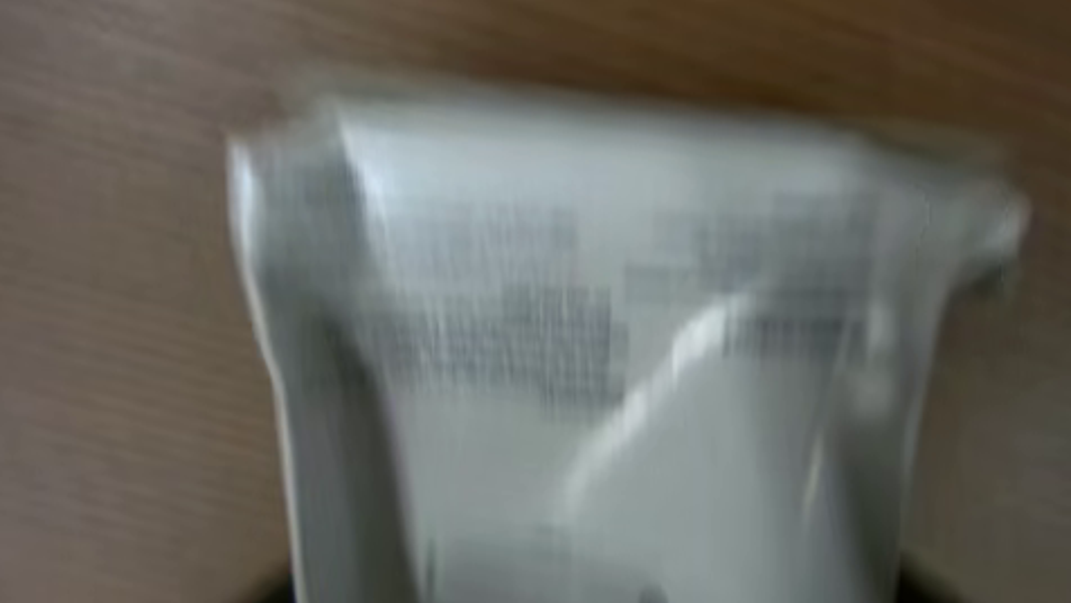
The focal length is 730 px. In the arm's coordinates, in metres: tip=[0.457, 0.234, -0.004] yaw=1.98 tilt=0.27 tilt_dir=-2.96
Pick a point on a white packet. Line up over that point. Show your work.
White packet: at (599, 298)
Where the gripper would land: (601, 537)
Gap right in the image ≈ -0.002 m
Gap up in the image ≈ 0.037 m
Image right, in the arm's axes = (cos(yaw), sin(yaw)) = (cos(1.98), sin(1.98)) = (-0.398, 0.917)
Image up, in the arm's axes = (-sin(yaw), cos(yaw)) = (-0.917, -0.398)
Move = gap right · image right + gap up · image up = -0.002 · (-0.398, 0.917) + 0.037 · (-0.917, -0.398) = (-0.033, -0.017) m
Target = tip + move = (0.457, 0.234) + (-0.033, -0.017) = (0.424, 0.217) m
Length of the move = √((-0.033)² + (-0.017)²) = 0.037 m
Lined up before moving (within 0.02 m)? 0.037 ≥ 0.02, so no
